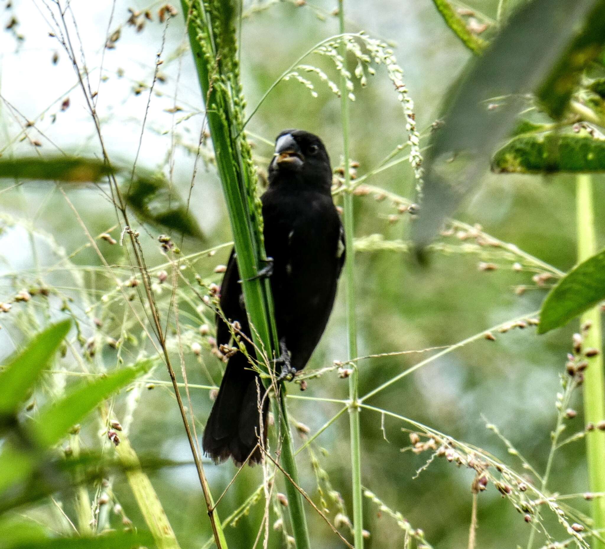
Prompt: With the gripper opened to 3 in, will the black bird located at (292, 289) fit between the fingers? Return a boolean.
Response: true

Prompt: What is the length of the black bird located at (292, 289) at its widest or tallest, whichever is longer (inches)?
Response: 4.6 in

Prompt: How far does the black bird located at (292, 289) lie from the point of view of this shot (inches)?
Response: 15.6 in

